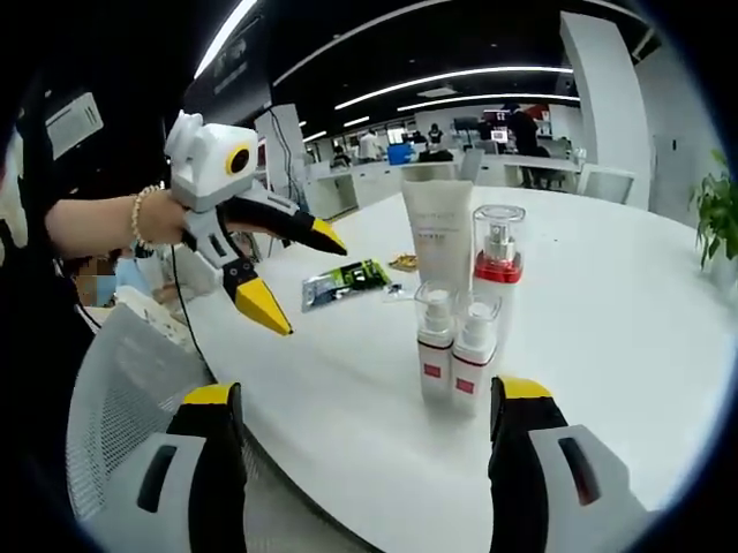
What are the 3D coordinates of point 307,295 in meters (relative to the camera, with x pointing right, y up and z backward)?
(-0.109, -0.035, -0.448)

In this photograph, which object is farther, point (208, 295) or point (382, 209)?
point (382, 209)

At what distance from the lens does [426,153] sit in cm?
249.8

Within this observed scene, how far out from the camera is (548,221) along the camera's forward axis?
52.0 centimetres

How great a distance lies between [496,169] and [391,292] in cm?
217.1

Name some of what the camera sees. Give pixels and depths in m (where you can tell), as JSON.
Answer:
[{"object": "red ring", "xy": [498, 272]}, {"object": "tall tube", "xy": [438, 236], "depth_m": 0.190}]

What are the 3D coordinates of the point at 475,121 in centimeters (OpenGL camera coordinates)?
(235.9, 333.3, -406.9)

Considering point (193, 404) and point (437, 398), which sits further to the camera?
point (437, 398)

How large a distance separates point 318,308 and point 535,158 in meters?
3.191

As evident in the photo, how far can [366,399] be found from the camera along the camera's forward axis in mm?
232

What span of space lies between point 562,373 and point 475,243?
7.13 inches

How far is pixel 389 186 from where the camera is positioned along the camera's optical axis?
2.717 meters

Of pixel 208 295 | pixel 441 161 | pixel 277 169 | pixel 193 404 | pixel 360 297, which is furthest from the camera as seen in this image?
pixel 277 169

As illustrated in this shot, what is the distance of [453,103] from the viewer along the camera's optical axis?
4.186m

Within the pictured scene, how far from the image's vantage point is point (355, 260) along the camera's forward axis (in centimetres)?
54.1

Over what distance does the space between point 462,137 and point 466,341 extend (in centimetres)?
561.4

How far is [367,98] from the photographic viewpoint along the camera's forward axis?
4.451 metres

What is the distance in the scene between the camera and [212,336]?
1.271ft
